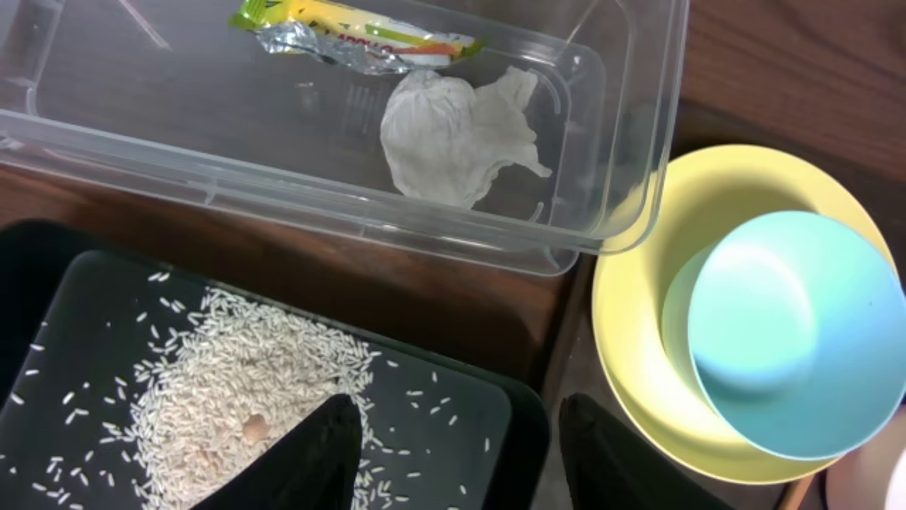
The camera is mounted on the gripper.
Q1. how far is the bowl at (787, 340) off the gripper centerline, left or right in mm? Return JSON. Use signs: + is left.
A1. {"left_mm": -197}

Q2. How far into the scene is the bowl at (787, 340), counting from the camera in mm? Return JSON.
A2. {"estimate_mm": 269}

